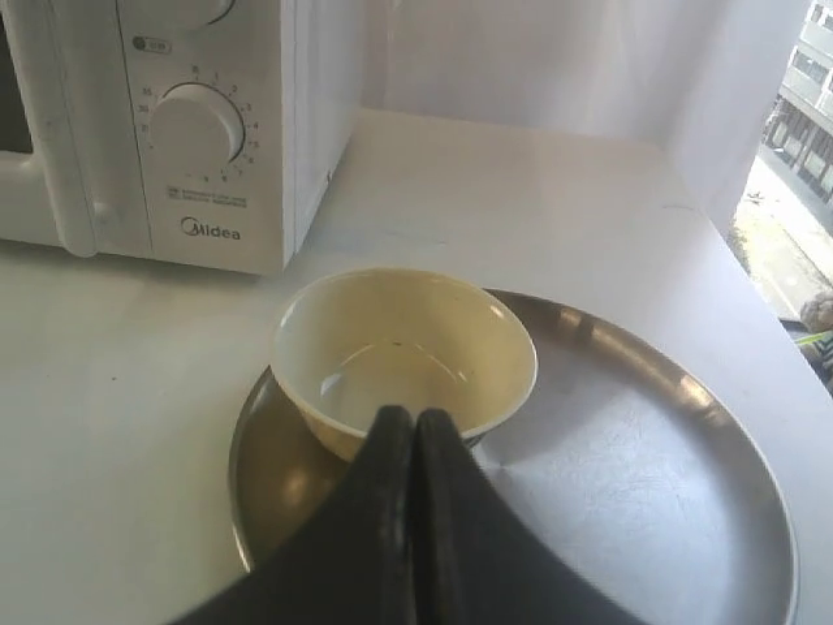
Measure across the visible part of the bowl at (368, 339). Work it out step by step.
True size ~ 12.1 cm
Opposite edges: (273, 375), (531, 342)
Apparent size = sqrt((531 - 273)**2 + (375 - 342)**2) = 260 px
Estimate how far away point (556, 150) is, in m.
0.676
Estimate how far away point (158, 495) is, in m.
0.283
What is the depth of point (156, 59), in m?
0.317
